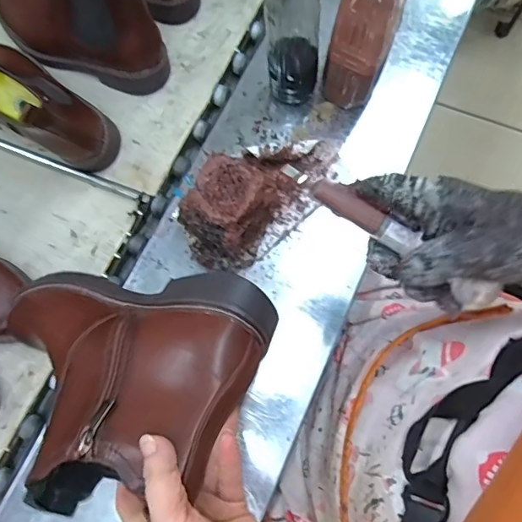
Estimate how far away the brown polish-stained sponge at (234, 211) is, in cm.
49.8
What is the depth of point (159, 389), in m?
0.334
